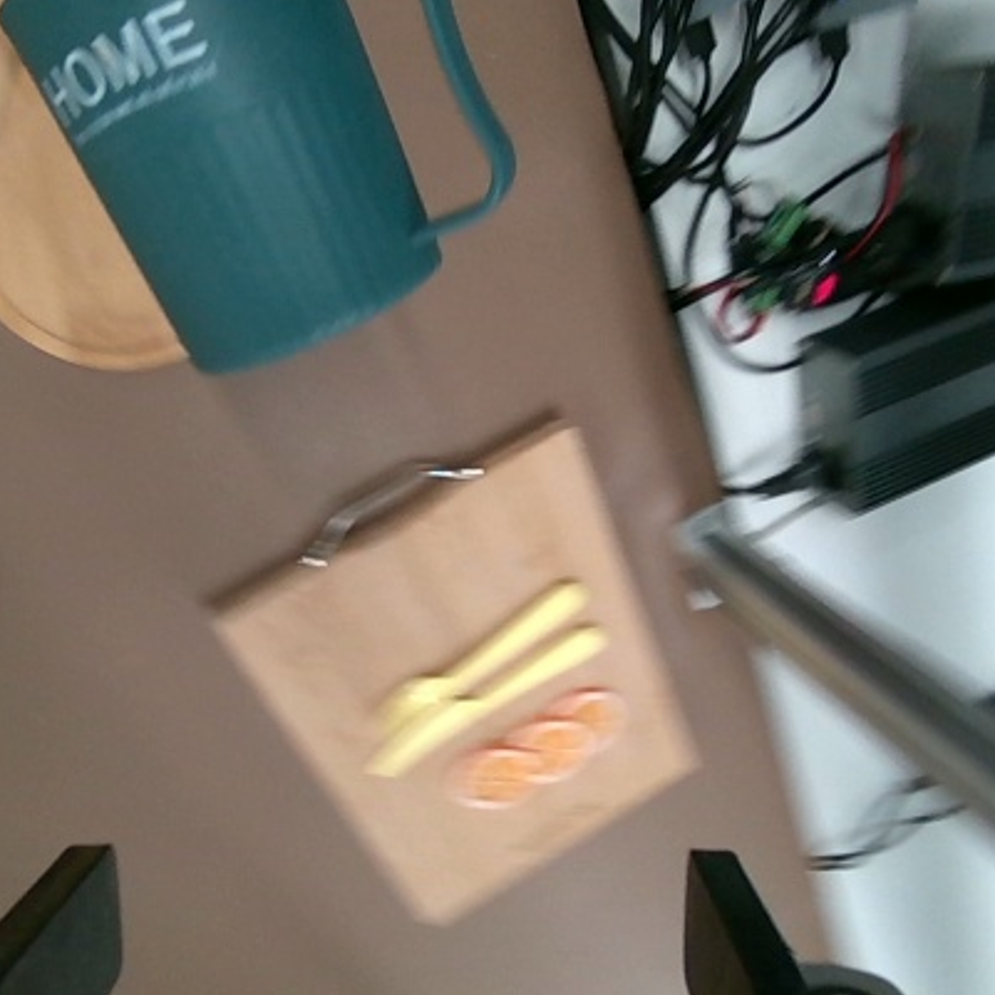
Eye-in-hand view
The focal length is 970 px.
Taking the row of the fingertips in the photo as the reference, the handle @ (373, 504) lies above it.
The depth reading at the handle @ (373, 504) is 57cm.
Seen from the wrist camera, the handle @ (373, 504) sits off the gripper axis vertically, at 5cm up.
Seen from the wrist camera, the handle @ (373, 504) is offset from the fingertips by 4cm left.
